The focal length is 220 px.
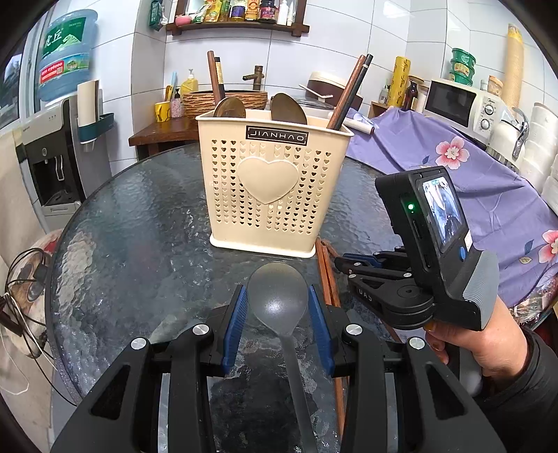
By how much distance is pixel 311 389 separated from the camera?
0.143 metres

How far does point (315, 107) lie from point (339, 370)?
859 millimetres

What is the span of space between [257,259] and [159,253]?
12.4 centimetres

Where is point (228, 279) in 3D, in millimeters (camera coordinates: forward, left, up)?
(224, 54, -49)

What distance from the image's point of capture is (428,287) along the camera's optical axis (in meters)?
0.103

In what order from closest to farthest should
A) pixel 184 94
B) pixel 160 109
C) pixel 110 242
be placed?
pixel 110 242
pixel 184 94
pixel 160 109

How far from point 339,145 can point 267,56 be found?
45.20 inches

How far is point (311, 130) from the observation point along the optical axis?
161mm

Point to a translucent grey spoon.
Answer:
(277,296)

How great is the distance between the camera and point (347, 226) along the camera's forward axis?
0.326 meters

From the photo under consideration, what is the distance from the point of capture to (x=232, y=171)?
193 mm

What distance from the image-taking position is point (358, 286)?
155 millimetres

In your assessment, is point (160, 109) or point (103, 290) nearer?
point (103, 290)

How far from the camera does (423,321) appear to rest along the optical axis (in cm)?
10.1

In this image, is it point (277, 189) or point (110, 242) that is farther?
point (110, 242)

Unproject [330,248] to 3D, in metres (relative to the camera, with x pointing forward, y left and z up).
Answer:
(0.272, -0.067, -0.018)

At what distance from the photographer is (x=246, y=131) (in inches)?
6.50

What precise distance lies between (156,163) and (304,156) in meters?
0.434

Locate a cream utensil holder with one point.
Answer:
[272, 185]

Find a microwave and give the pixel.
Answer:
(457,101)

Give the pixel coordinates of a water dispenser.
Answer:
(52, 157)
